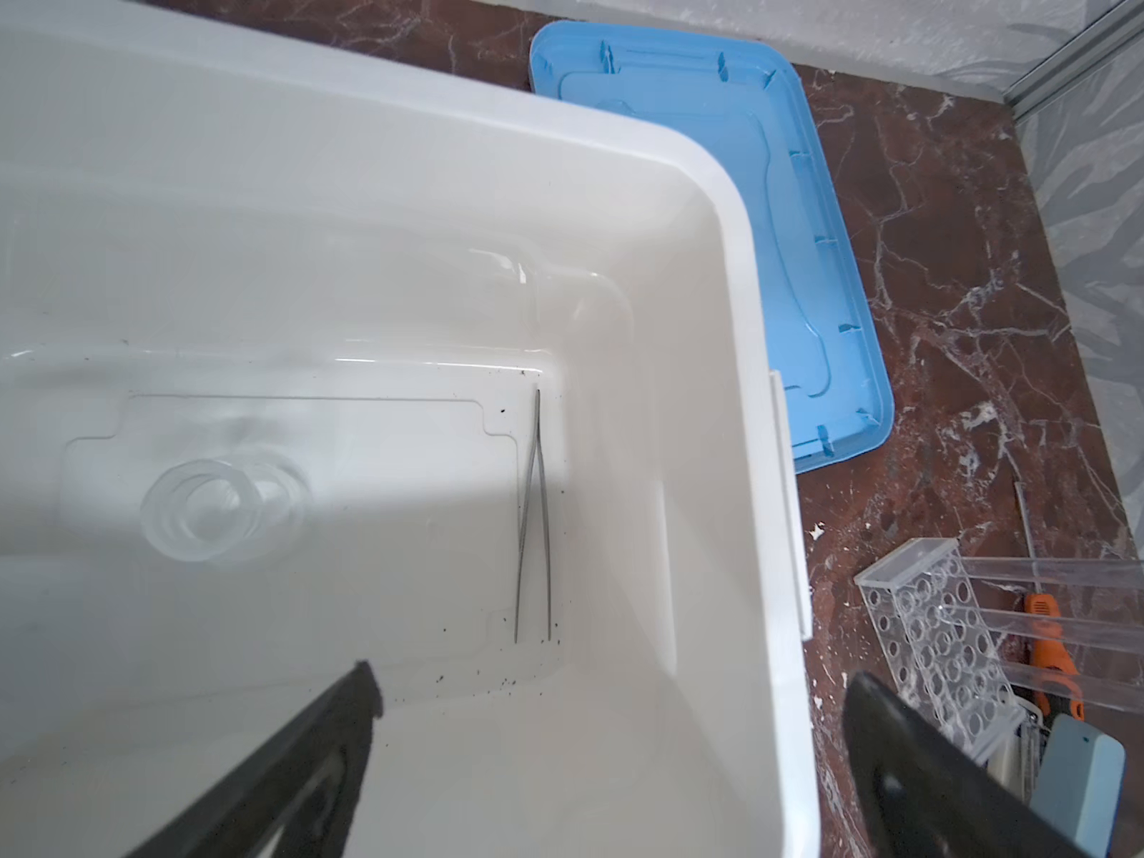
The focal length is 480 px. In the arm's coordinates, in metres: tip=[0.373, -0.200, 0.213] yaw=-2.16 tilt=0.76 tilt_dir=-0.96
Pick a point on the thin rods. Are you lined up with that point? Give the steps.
Thin rods: at (525, 520)
Where the gripper would land if lowered vertically: (486, 603)
Offset right in the image ~ 0.021 m
Offset up in the image ~ 0.044 m
Image right, in the arm's axes = (cos(yaw), sin(yaw)) = (cos(-2.16), sin(-2.16)) = (-0.556, -0.831)
Image up, in the arm's axes = (-sin(yaw), cos(yaw)) = (0.831, -0.556)
Move = offset right * image right + offset up * image up = 0.021 * (-0.556, -0.831) + 0.044 * (0.831, -0.556) = (0.025, -0.042) m
Target = tip + move = (0.373, -0.200) + (0.025, -0.042) = (0.398, -0.242) m
Length of the move = sqrt(0.025**2 + (-0.042)**2) = 0.049 m
Lined up (within 0.02 m)? 0.049 >= 0.02, so no
